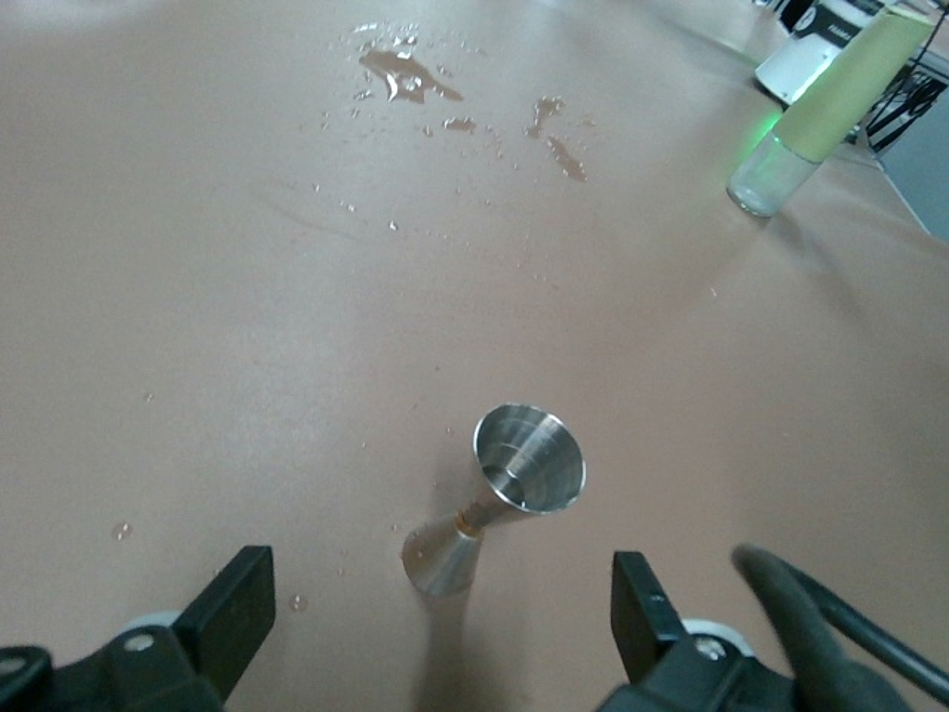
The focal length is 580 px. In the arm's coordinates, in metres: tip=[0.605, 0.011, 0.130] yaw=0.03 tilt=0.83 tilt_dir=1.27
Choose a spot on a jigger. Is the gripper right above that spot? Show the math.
Jigger: pixel (528, 456)
Where the gripper would land: (361, 674)
Offset right in the picture ≈ 0.047 m
Offset up in the picture ≈ 0.069 m
Picture right, in the arm's axes = (cos(yaw), sin(yaw)) = (cos(0.03), sin(0.03)) = (1.000, 0.030)
Picture up, in the arm's axes = (-sin(yaw), cos(yaw)) = (-0.030, 1.000)
Move = offset right × picture right + offset up × picture up = 0.047 × (1.000, 0.030) + 0.069 × (-0.030, 1.000) = (0.045, 0.070) m
Target = tip + move = (0.605, 0.011) + (0.045, 0.070) = (0.650, 0.081) m
Length of the move = √(0.045² + 0.070²) = 0.083 m
Lined up (within 0.02 m)? 0.083 ≥ 0.02, so no
